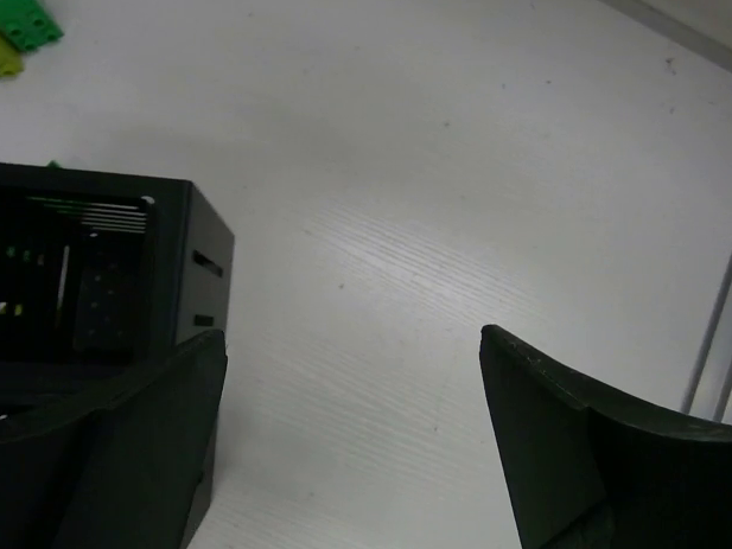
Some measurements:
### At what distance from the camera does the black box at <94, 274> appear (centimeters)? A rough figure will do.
Depth: 32 cm.

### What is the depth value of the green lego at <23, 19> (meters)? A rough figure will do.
Around 0.31 m.

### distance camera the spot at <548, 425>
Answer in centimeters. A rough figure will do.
The camera is 9 cm from the spot at <548, 425>.

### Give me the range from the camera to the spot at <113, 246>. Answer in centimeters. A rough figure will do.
Its depth is about 32 cm.

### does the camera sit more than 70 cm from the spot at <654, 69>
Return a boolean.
false

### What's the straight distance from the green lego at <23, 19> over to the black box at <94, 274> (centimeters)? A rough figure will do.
~18 cm

